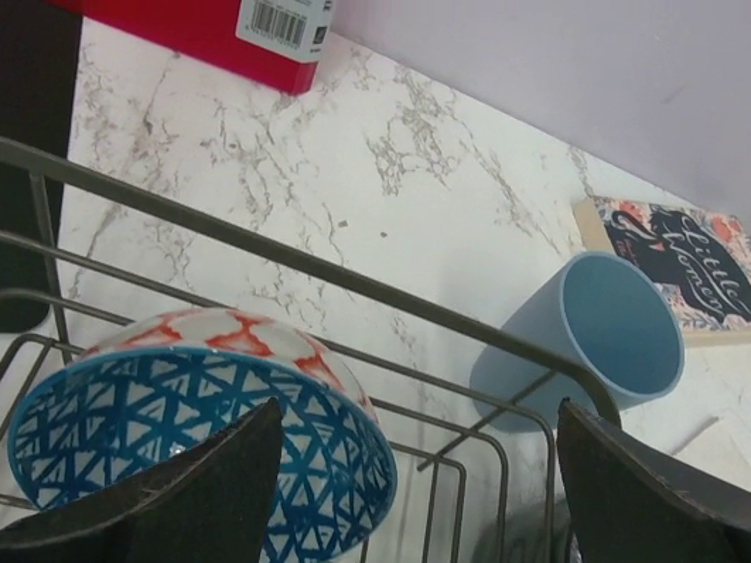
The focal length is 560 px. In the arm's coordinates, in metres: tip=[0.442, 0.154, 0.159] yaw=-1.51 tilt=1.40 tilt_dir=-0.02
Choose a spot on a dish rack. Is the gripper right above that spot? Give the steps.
Dish rack: at (43, 166)
Spot straight below the gripper: (341, 479)
Error right in the picture ≈ -0.107 m
Error up in the picture ≈ 0.064 m
Picture right, in the arm's axes = (cos(yaw), sin(yaw)) = (cos(-1.51), sin(-1.51)) = (0.061, -0.998)
Picture up, in the arm's axes = (-sin(yaw), cos(yaw)) = (0.998, 0.061)
Move = error right × picture right + error up × picture up = -0.107 × (0.061, -0.998) + 0.064 × (0.998, 0.061) = (0.057, 0.111) m
New position = tip + move = (0.442, 0.154) + (0.057, 0.111) = (0.499, 0.265) m
Distance to move = √(0.057² + 0.111²) = 0.125 m
Lined up (within 0.02 m)? 0.125 ≥ 0.02, so no
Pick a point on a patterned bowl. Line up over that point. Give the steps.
Patterned bowl: at (153, 389)
Spot straight below the gripper: (341, 479)
Error right in the picture ≈ -0.069 m
Error up in the picture ≈ 0.031 m
Picture right, in the arm's axes = (cos(yaw), sin(yaw)) = (cos(-1.51), sin(-1.51)) = (0.061, -0.998)
Picture up, in the arm's axes = (-sin(yaw), cos(yaw)) = (0.998, 0.061)
Move = error right × picture right + error up × picture up = -0.069 × (0.061, -0.998) + 0.031 × (0.998, 0.061) = (0.027, 0.071) m
New position = tip + move = (0.442, 0.154) + (0.027, 0.071) = (0.469, 0.225) m
Distance to move = √(0.027² + 0.071²) = 0.076 m
Lined up already (within 0.02 m)? 0.076 ≥ 0.02, so no
